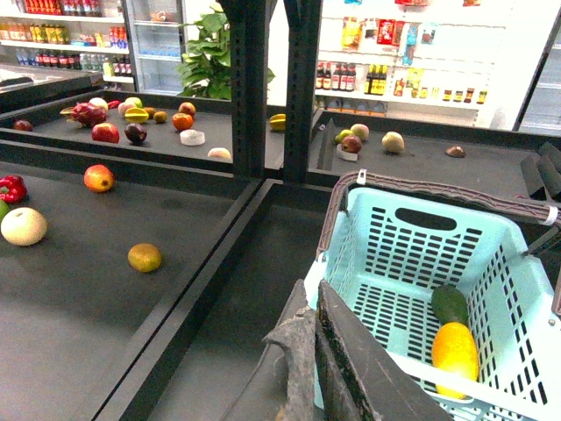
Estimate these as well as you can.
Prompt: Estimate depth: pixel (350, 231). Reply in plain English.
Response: About 60.4 centimeters from the camera.

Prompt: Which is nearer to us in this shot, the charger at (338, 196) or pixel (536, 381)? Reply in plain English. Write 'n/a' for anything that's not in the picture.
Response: n/a

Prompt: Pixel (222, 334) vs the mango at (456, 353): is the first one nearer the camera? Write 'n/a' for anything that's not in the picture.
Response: No

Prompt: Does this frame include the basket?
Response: Yes

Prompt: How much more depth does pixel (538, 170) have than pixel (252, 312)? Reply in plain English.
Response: Around 60.2 centimeters deeper.

